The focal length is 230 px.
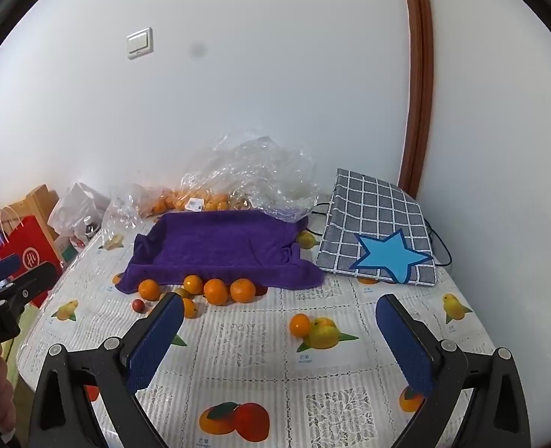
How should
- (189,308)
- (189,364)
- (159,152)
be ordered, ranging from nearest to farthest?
1. (189,364)
2. (189,308)
3. (159,152)

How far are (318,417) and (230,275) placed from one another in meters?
0.27

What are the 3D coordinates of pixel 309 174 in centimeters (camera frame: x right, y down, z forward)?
(7.4, -11.0, 50.6)

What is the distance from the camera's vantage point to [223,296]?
1.138 feet

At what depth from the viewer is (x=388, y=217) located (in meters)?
0.50

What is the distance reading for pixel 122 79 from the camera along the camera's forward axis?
0.50 m

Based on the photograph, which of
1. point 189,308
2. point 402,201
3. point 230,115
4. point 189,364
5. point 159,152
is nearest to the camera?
point 189,364

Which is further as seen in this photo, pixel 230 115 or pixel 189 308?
pixel 230 115

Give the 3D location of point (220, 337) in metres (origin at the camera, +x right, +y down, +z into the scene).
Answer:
(-0.082, 0.165, 0.304)

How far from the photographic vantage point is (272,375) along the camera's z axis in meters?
0.25

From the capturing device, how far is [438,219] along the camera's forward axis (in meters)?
0.54

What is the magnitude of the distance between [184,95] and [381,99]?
57.2 centimetres

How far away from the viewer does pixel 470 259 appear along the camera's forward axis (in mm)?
391

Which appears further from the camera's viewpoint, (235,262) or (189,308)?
(235,262)

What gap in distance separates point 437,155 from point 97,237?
1006 millimetres

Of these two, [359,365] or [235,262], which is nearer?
[359,365]

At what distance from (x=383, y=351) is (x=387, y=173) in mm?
591

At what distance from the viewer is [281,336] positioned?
305 mm

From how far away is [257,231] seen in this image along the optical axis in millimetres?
534

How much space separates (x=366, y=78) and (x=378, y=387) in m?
0.71

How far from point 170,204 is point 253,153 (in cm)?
29.2

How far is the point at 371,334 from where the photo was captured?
292mm

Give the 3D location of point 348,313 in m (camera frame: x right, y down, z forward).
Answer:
(0.115, 0.141, 0.334)
